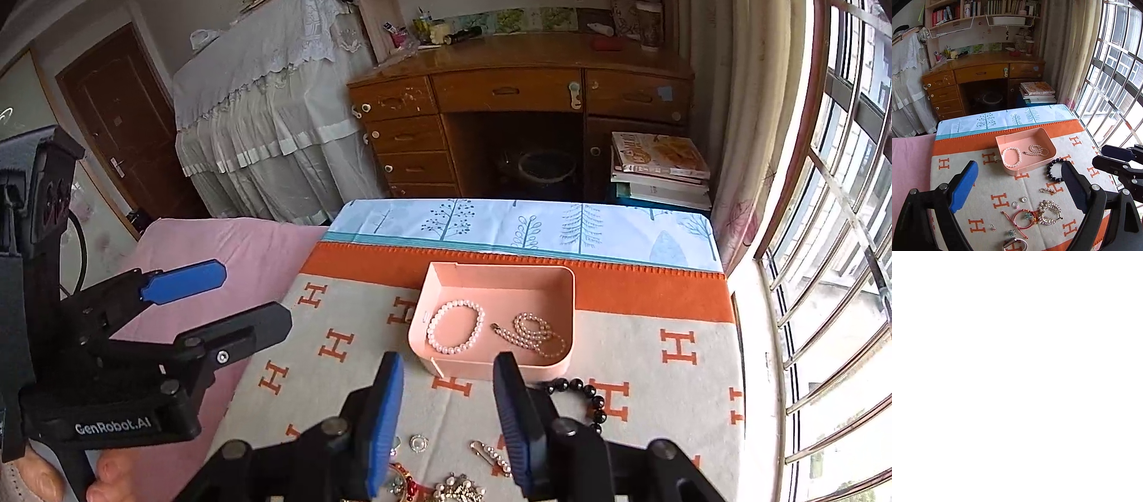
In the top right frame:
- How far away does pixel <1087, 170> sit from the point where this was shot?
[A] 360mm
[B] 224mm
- A
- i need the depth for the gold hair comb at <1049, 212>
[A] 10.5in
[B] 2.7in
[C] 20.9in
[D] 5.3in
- A
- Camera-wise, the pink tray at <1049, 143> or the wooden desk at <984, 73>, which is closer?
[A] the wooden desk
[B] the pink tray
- B
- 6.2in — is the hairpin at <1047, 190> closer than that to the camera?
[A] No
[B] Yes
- A
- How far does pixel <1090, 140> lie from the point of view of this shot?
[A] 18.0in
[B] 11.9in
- A
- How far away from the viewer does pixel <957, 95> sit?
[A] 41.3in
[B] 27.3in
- A
